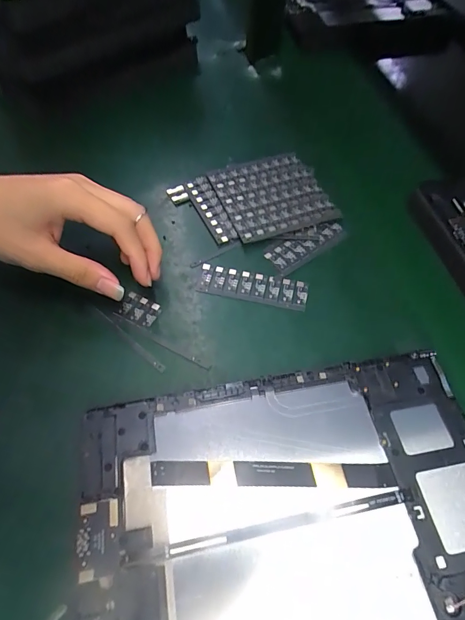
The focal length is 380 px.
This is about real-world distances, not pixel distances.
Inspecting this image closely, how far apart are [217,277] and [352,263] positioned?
0.124 metres

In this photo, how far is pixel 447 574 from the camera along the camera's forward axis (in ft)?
0.670

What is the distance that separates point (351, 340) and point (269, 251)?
0.372 ft

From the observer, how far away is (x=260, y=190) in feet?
1.329

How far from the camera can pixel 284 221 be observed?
0.375 m

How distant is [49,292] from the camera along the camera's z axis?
13.13 inches

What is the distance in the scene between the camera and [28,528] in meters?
0.231

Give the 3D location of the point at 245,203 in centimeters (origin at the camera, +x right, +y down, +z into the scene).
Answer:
(1.3, -10.9, 39.2)

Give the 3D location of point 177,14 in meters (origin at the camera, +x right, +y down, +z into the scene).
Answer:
(-0.083, -0.444, 0.577)

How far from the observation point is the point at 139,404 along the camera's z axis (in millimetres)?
255

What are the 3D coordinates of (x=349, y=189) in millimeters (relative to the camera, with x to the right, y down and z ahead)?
(319, -329, 1044)

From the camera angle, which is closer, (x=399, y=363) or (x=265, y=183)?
(x=399, y=363)

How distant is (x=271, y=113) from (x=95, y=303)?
595mm

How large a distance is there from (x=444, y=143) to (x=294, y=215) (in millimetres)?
826

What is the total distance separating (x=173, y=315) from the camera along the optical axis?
326 millimetres

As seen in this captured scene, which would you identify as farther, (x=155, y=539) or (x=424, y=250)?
(x=424, y=250)

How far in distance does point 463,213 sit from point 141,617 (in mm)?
405

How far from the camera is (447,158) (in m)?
1.028

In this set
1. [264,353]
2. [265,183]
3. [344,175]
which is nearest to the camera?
[264,353]

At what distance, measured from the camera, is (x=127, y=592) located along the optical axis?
0.198m

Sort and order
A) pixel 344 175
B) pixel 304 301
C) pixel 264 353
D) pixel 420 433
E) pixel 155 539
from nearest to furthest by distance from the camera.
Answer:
pixel 155 539
pixel 420 433
pixel 264 353
pixel 304 301
pixel 344 175

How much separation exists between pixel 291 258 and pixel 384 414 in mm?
165

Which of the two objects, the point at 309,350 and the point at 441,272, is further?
the point at 441,272
